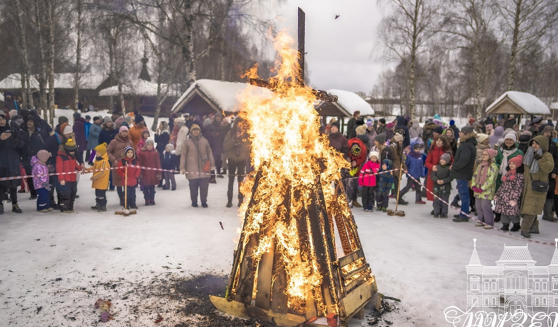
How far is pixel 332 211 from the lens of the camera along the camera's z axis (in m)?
4.32

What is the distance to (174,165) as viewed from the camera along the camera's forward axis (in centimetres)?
1184

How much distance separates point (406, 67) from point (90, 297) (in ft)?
110

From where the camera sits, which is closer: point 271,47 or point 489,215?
point 489,215

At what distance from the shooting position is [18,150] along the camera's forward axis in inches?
320

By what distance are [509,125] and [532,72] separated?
22.5 metres

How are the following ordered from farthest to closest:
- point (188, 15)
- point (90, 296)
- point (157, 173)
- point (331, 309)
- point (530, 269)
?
1. point (188, 15)
2. point (157, 173)
3. point (530, 269)
4. point (90, 296)
5. point (331, 309)

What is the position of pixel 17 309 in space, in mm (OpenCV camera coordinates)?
(-2927, 1636, 3957)

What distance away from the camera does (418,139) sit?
1115 cm

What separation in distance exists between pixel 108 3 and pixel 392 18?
61.6ft

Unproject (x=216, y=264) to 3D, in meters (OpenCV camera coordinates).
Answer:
(-0.96, 1.55, 5.53)

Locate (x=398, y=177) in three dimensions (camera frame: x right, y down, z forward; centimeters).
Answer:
(305, 37, 940)

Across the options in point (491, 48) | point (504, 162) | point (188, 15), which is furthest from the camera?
point (491, 48)

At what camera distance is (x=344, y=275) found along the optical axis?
388 centimetres

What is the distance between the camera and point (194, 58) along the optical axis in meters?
18.8

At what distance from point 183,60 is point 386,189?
2624cm

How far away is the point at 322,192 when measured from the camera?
13.1ft

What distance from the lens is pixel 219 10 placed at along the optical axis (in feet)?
63.7

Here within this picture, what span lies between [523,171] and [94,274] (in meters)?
7.83

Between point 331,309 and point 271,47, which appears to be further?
point 271,47

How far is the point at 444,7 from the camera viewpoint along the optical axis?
26109mm

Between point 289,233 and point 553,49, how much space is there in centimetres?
3101
